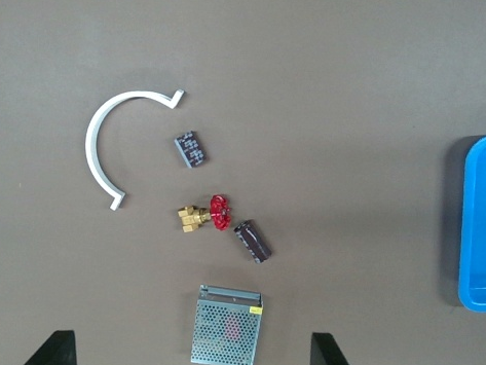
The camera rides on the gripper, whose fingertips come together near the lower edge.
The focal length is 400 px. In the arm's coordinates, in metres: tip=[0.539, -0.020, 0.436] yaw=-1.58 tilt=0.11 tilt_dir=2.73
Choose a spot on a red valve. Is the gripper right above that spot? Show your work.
Red valve: pixel (220, 210)
Going straight down, the gripper lands at: (223, 190)
Gap right in the image ≈ -0.004 m
Gap up in the image ≈ -0.021 m
Image right, in the arm's axes = (cos(yaw), sin(yaw)) = (cos(-1.58), sin(-1.58)) = (-0.009, -1.000)
Image up, in the arm's axes = (-sin(yaw), cos(yaw)) = (1.000, -0.009)
Move = gap right × image right + gap up × image up = -0.004 × (-0.009, -1.000) + (-0.021) × (1.000, -0.009) = (-0.021, 0.004) m
Target = tip + move = (0.539, -0.020) + (-0.021, 0.004) = (0.518, -0.016) m
Distance to move = √((-0.021)² + 0.004²) = 0.021 m
Lined up (within 0.02 m)? 0.021 ≥ 0.02, so no
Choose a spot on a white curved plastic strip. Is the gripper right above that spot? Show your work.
White curved plastic strip: pixel (170, 102)
Going straight down, the gripper lands at: (223, 190)
Gap right in the image ≈ -0.070 m
Gap up in the image ≈ 0.129 m
Image right, in the arm's axes = (cos(yaw), sin(yaw)) = (cos(-1.58), sin(-1.58)) = (-0.009, -1.000)
Image up, in the arm's axes = (-sin(yaw), cos(yaw)) = (1.000, -0.009)
Move = gap right × image right + gap up × image up = -0.070 × (-0.009, -1.000) + 0.129 × (1.000, -0.009) = (0.130, 0.069) m
Target = tip + move = (0.539, -0.020) + (0.130, 0.069) = (0.669, 0.049) m
Distance to move = √(0.130² + 0.069²) = 0.147 m
Lined up (within 0.02 m)? 0.147 ≥ 0.02, so no
